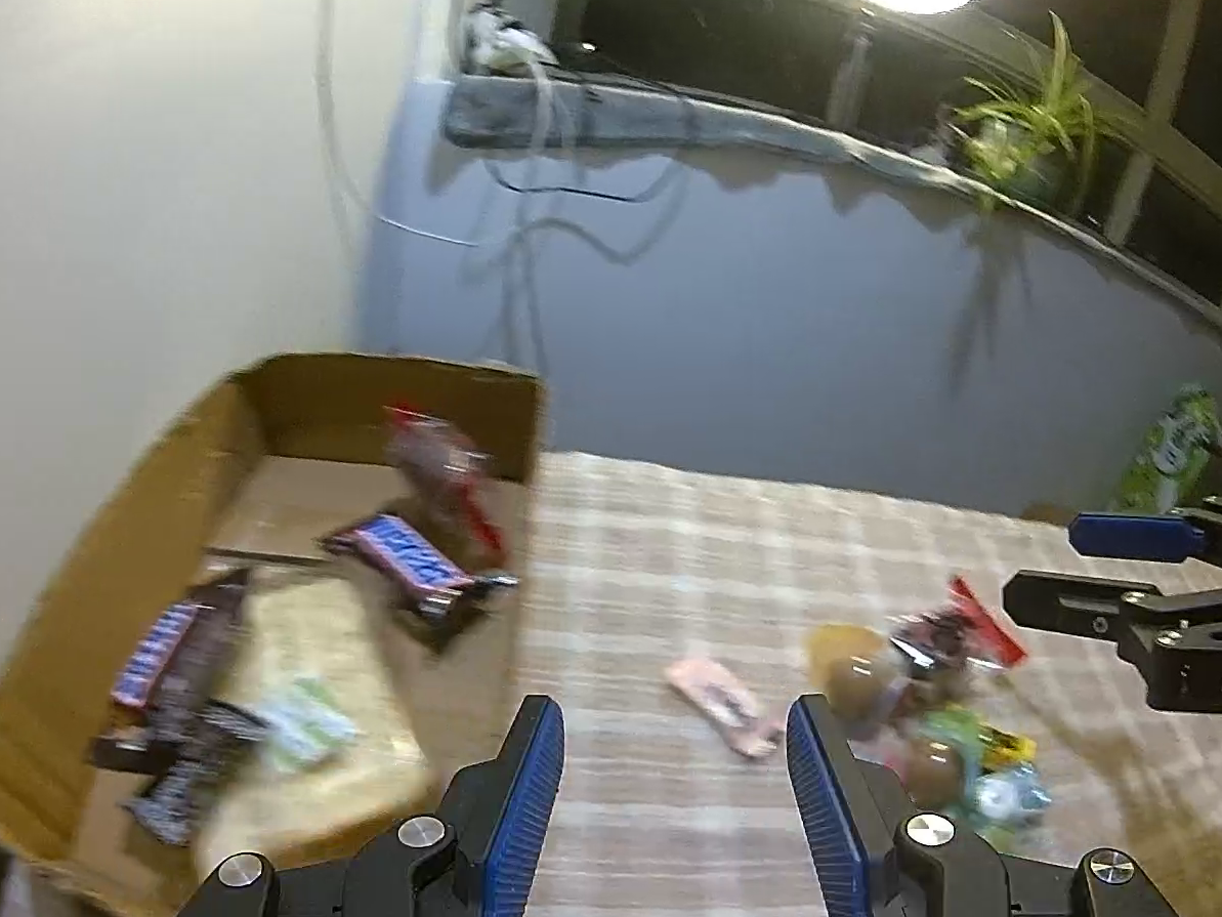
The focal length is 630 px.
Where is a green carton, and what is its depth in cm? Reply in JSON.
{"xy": [1169, 447], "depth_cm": 77.5}
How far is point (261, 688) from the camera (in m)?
0.163
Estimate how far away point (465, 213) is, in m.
0.590
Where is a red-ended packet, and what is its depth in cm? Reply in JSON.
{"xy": [440, 473], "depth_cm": 24.7}
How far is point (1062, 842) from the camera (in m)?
0.216
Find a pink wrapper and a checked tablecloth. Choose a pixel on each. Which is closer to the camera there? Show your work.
Pink wrapper: pixel (724, 702), depth ≈ 24.1 cm
Checked tablecloth: pixel (688, 894), depth ≈ 18.4 cm
Comparison: 18.4 < 24.1
Closer to the camera: checked tablecloth
